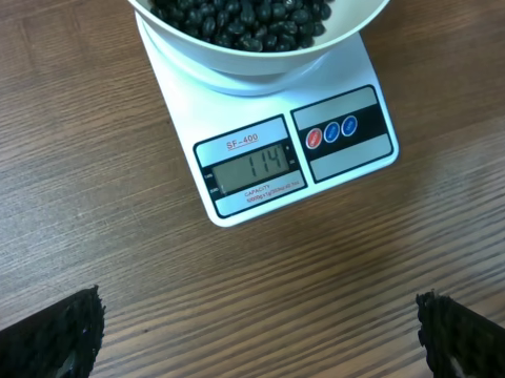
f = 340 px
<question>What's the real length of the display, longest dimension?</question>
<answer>5.0 cm.</answer>
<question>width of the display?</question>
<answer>2.0 cm.</answer>
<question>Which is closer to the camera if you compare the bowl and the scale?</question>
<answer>The bowl.</answer>
